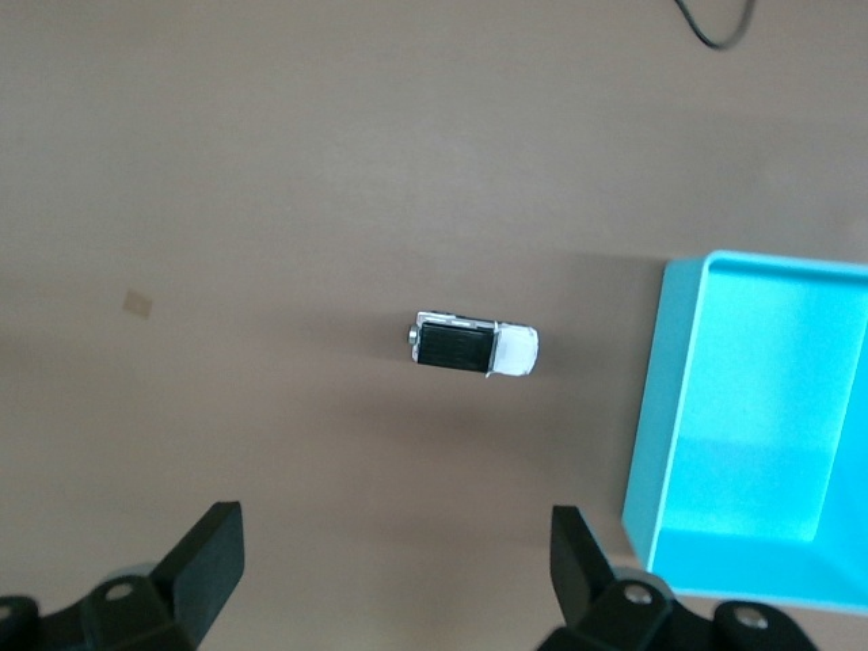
### How far is the fingertip position from the bin at pixel x=665, y=407 in millimetres? No need to be exact.
405

